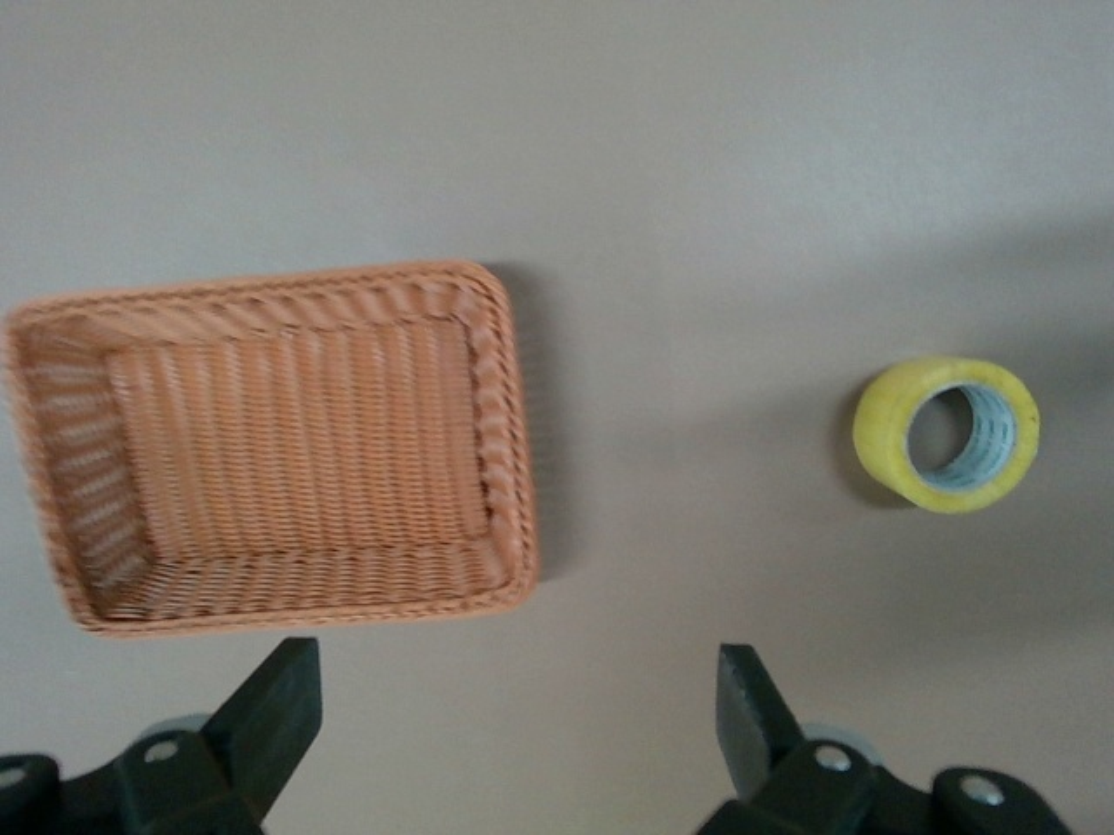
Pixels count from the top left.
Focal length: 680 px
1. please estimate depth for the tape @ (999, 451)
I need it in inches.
around 19.0 in
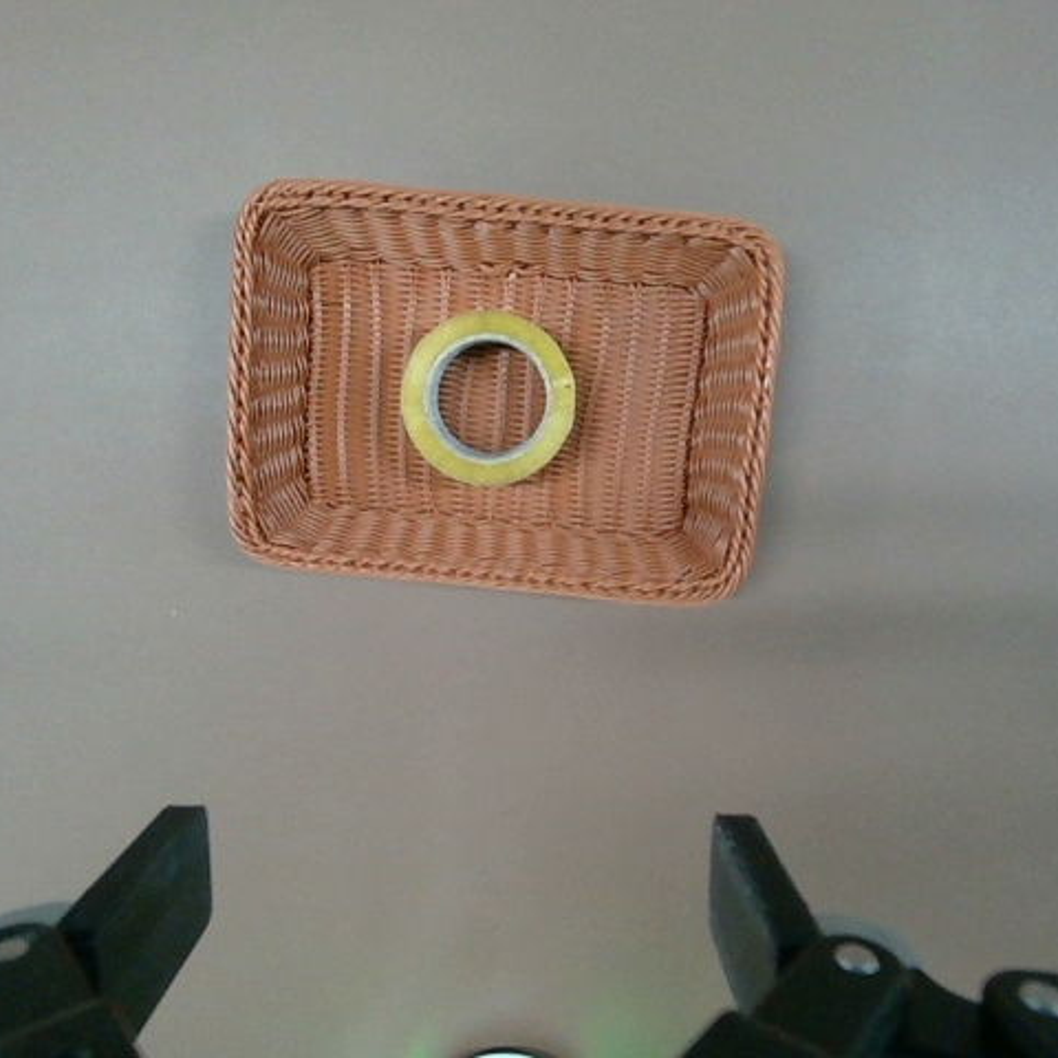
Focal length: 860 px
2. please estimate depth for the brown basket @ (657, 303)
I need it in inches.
around 23.2 in
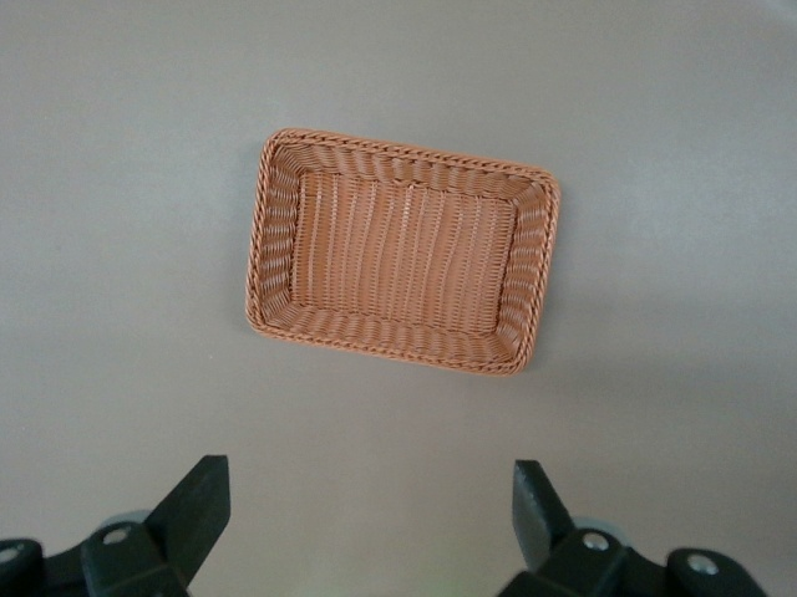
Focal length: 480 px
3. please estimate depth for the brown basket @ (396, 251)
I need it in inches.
around 24.3 in
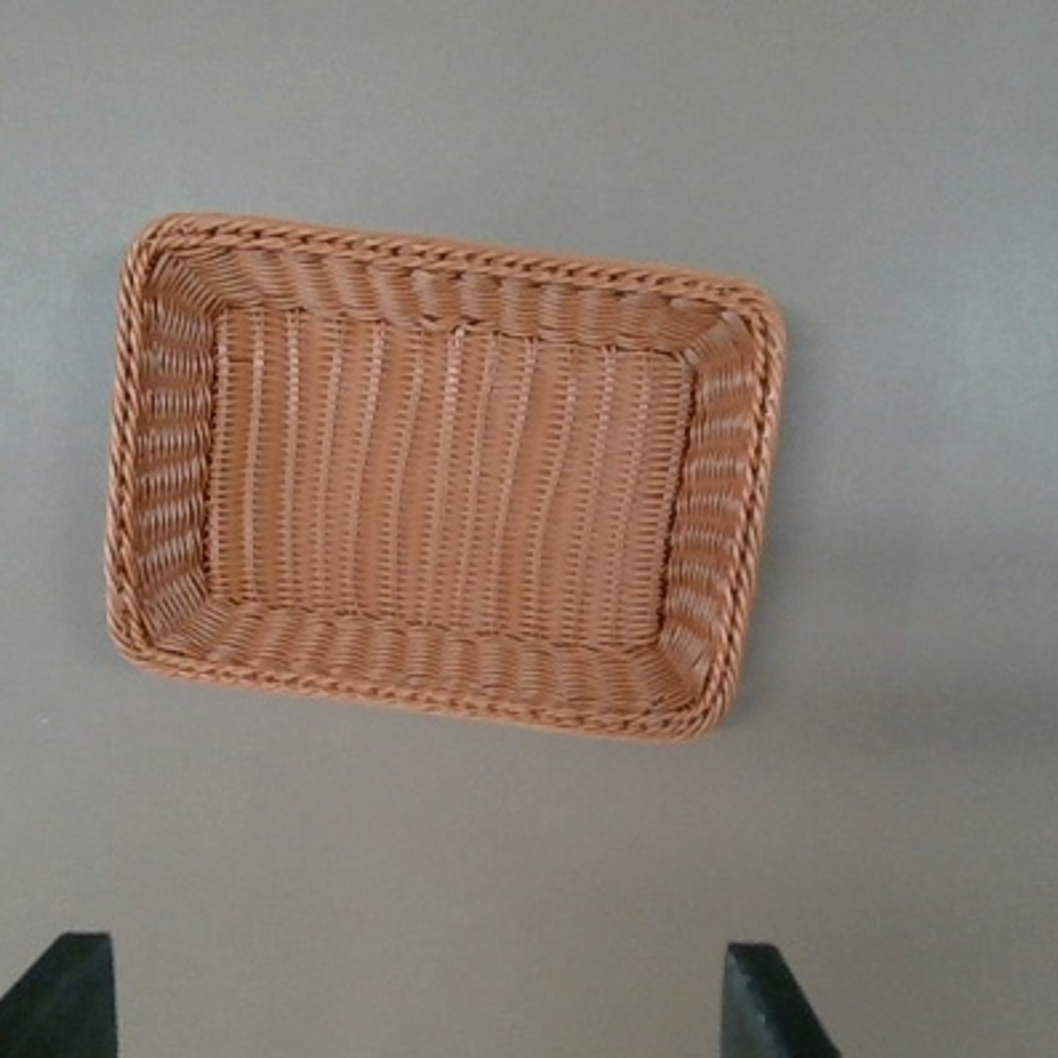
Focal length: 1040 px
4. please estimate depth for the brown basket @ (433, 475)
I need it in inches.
around 23.7 in
